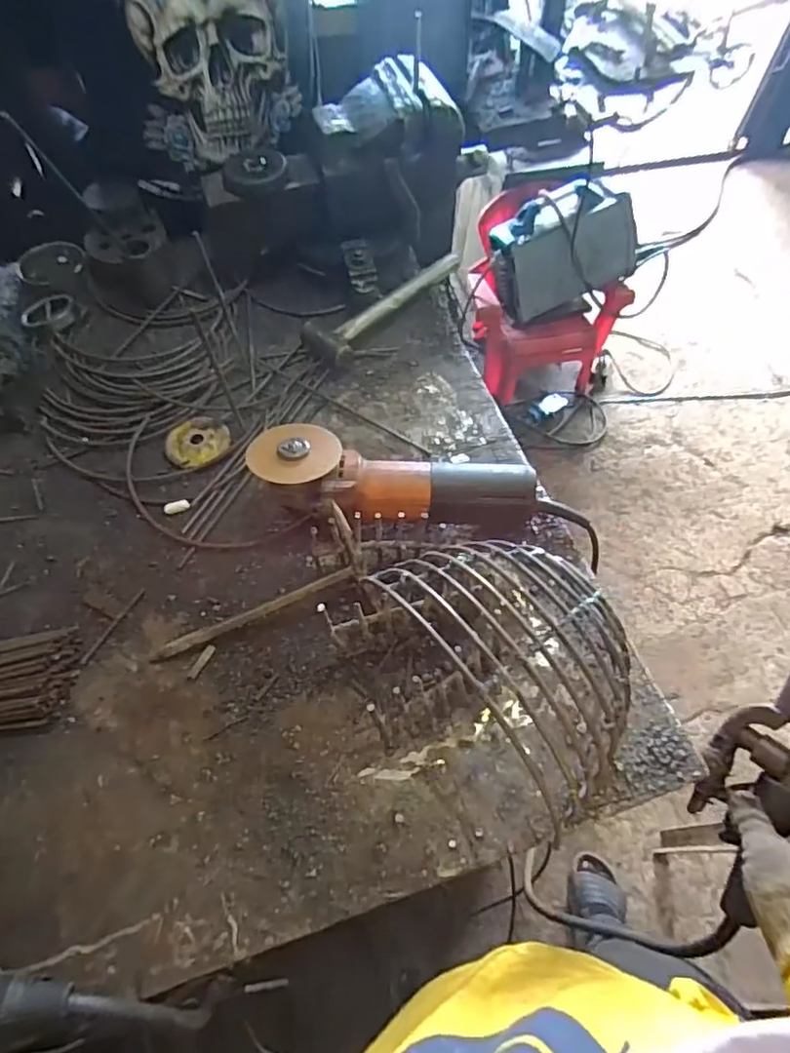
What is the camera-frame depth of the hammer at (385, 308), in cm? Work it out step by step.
Edge pixels: (302, 342), (458, 265)
Physical span across the line of sight ≈ 22.8 cm
Apparent span = √((458 - 302)² + (342 - 265)²) = 174 px
Focal length ≈ 590 px
Distance = focal length × physical span / apparent span = 590 × 22.8 / 174 = 77.3 cm
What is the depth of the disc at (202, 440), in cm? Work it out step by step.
Edge pixels: (164, 443), (231, 443)
Physical span across the line of sight ≈ 7.9 cm
Apparent span = 231 - 164 = 67 px
Distance = focal length × physical span / apparent span = 590 × 7.9 / 67 = 69.6 cm
